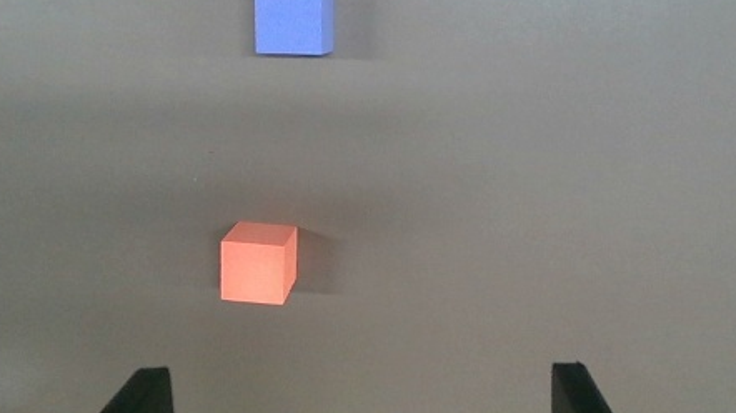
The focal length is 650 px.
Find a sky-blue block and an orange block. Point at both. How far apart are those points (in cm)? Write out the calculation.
Sky-blue block: pixel (292, 14), depth ~ 55.8 cm
Orange block: pixel (258, 253), depth ~ 61.3 cm
Gap in the image plane ~ 22.1 cm
Depth gap = 61.3 - 55.8 = 5.5 cm
Total distance = sqrt(gap in the image plane**2 + depth gap**2) = sqrt(22.1**2 + 5.5**2) = 22.8 cm
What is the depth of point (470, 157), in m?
0.64
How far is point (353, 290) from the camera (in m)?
0.68
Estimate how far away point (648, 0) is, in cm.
59.8
